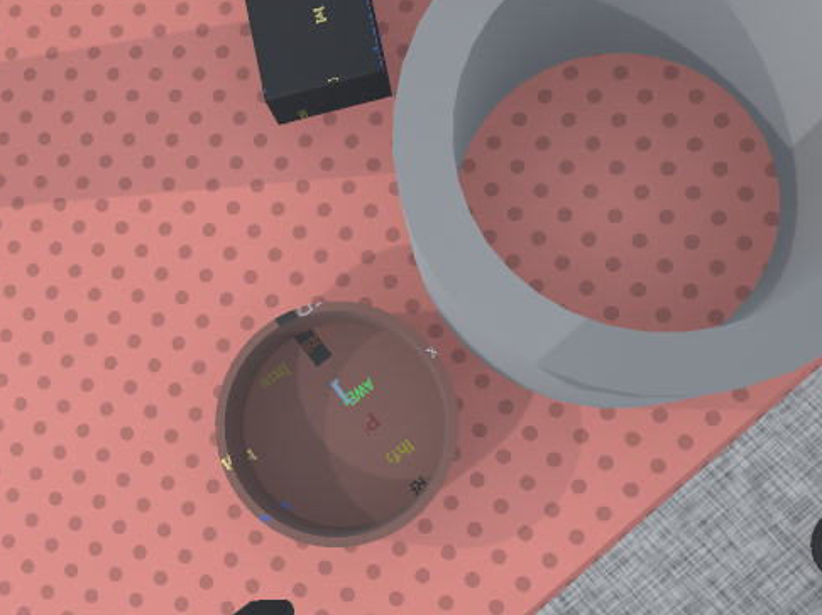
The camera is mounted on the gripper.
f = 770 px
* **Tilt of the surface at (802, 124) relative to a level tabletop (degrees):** 90°
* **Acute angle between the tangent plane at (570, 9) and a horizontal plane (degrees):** 90°
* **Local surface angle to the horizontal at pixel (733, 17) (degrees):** 90°
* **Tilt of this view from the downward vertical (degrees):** 11°
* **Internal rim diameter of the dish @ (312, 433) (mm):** 51mm
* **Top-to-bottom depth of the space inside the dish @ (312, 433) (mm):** 12mm
